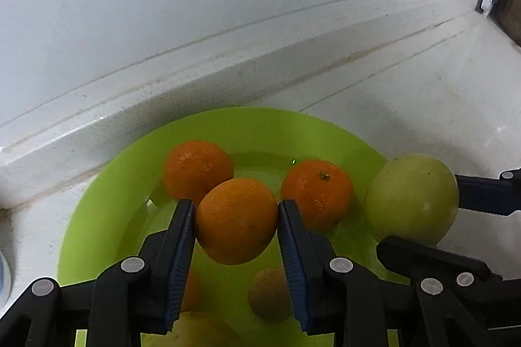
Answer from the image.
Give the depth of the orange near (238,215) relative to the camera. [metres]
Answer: It's roughly 0.103 m from the lens.
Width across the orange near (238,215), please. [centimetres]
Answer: Looks like 3.3 cm.
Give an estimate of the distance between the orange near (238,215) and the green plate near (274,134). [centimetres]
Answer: Looks like 11.1 cm.
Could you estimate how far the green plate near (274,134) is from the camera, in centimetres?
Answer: Its depth is about 20.8 cm.
